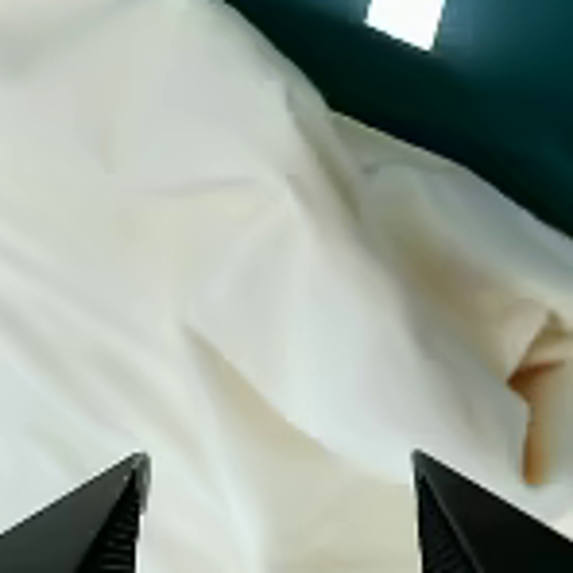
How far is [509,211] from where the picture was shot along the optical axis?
25.6 cm

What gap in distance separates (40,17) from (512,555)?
0.264 m

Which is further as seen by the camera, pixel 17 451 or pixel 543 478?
pixel 17 451

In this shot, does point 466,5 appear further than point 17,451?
No

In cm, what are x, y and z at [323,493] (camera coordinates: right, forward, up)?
(1.3, 31.4, -7.4)

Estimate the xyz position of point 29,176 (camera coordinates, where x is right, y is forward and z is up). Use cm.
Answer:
(-9.8, 33.7, 4.2)

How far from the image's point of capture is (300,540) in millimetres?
320

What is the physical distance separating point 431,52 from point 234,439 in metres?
0.146

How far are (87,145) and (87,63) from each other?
0.092 feet

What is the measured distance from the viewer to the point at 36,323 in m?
0.351

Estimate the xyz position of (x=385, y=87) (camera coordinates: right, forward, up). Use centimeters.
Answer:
(2.9, 27.4, 6.0)

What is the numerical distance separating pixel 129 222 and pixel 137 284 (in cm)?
2.3

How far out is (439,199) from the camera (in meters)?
0.258

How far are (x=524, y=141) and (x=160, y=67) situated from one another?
11.7 cm

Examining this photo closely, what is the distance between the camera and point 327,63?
0.919ft

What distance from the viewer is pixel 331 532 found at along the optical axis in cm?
31.7

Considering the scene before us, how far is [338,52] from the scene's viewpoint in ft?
0.911

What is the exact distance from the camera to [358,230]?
0.259 metres

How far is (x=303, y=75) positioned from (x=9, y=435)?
0.672 ft

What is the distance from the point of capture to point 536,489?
259 mm
